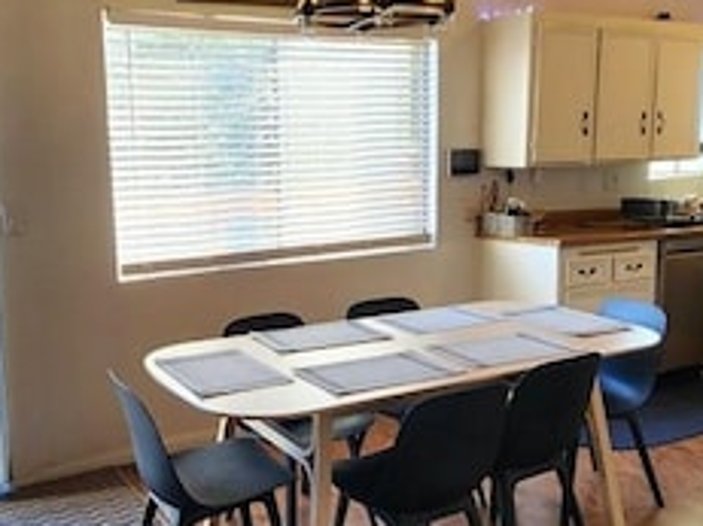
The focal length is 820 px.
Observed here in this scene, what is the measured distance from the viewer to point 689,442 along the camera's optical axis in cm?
407

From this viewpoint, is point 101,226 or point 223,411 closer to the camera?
point 223,411

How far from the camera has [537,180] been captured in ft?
16.6

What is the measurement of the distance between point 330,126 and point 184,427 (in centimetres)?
171

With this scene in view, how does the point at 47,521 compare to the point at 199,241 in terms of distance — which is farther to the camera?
the point at 199,241

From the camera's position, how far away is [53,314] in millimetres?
3534

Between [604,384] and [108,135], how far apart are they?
235cm

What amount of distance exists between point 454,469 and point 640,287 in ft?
9.23

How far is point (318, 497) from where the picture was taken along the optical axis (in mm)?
2291

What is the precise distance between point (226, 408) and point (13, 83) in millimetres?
1878

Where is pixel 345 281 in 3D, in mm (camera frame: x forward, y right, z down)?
(4403, -45, 100)

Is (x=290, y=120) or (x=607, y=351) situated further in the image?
(x=290, y=120)

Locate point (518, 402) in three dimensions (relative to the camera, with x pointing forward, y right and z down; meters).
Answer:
(2.52, 0.50, 0.42)

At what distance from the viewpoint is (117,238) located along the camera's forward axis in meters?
3.70

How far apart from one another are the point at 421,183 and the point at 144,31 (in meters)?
1.76

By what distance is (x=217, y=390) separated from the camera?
7.79 feet

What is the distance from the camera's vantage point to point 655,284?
15.9ft

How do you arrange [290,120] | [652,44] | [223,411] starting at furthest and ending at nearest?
1. [652,44]
2. [290,120]
3. [223,411]

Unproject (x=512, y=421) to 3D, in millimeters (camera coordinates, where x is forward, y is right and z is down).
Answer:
(2527, 481, 482)

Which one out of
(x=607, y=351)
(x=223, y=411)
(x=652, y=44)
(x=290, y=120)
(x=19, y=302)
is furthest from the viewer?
(x=652, y=44)

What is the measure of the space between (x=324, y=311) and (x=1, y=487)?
178cm

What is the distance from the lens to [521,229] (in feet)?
15.4

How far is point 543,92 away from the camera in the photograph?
4.57 metres
